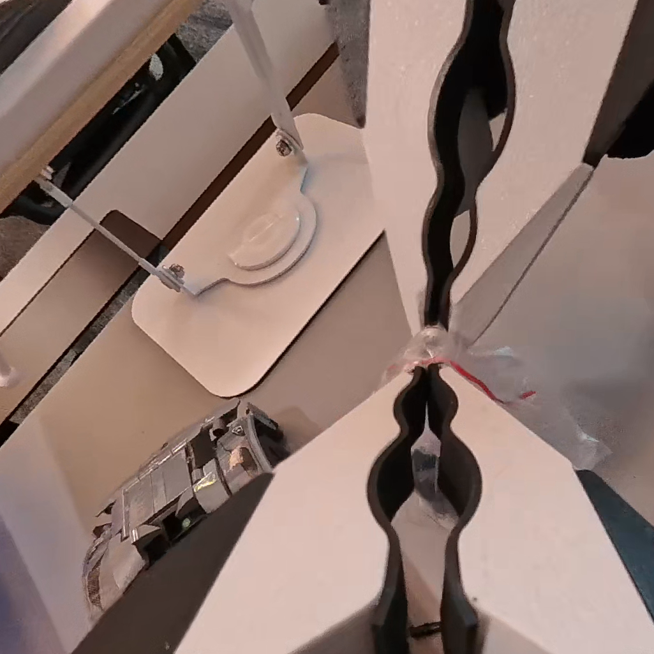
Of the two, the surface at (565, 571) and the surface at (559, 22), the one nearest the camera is the surface at (565, 571).
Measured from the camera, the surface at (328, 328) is 35.5 centimeters away.
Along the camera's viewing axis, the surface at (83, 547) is 35.9 centimeters out.
